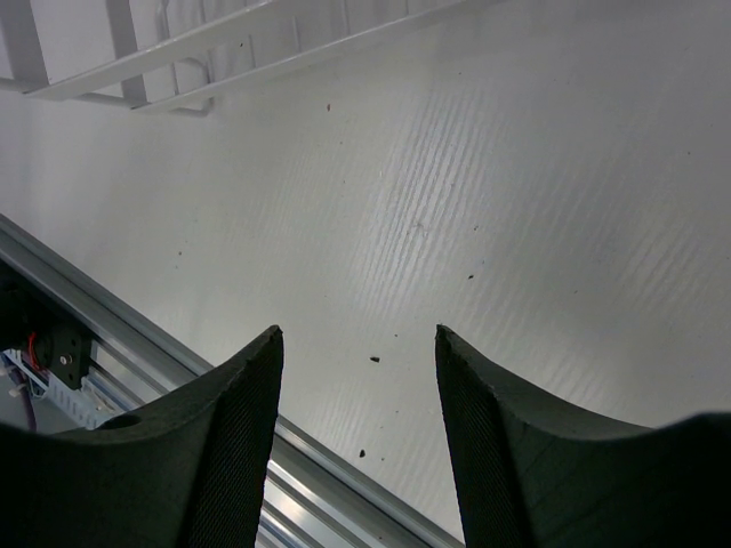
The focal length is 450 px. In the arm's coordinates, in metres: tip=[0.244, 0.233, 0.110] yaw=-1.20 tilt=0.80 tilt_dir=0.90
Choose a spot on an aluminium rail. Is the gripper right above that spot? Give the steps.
Aluminium rail: at (173, 365)
Where the gripper would land: (448, 279)
Gap right in the picture ≈ -0.231 m
Gap up in the picture ≈ -0.096 m
Picture right, in the arm's axes = (cos(yaw), sin(yaw)) = (cos(-1.20), sin(-1.20)) = (0.362, -0.932)
Picture up, in the arm's axes = (-sin(yaw), cos(yaw)) = (0.932, 0.362)
Move = gap right · picture right + gap up · picture up = -0.231 · (0.362, -0.932) + (-0.096) · (0.932, 0.362) = (-0.173, 0.181) m
Goal = tip + move = (0.244, 0.233) + (-0.173, 0.181) = (0.071, 0.414) m
Distance to move = √((-0.173)² + 0.181²) = 0.250 m
Lined up (within 0.02 m)? 0.250 ≥ 0.02, so no
